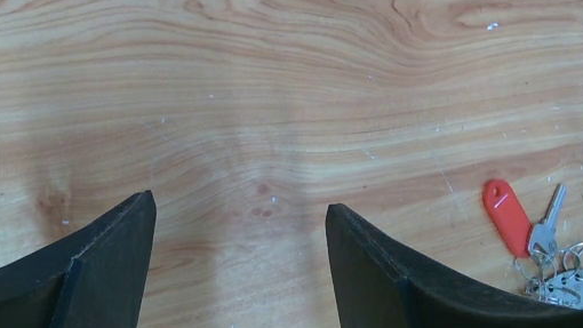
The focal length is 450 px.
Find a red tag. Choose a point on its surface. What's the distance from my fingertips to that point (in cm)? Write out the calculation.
Where the fingertips would meet: pixel (238, 209), depth ≈ 14.9 cm
Red tag: pixel (503, 207), depth ≈ 25.0 cm
Forward = object depth − fingertip depth = 25.0 − 14.9 = 10.1 cm
Right of the fingertips ≈ 14.9 cm
Down from the fingertips ≈ 1.2 cm
Straight-line distance = √(forward² + right² + down²) = √(10.1² + 14.9² + 1.2²) = 18.0 cm
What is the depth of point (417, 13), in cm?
25.2
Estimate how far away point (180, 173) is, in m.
0.199
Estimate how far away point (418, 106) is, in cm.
24.3
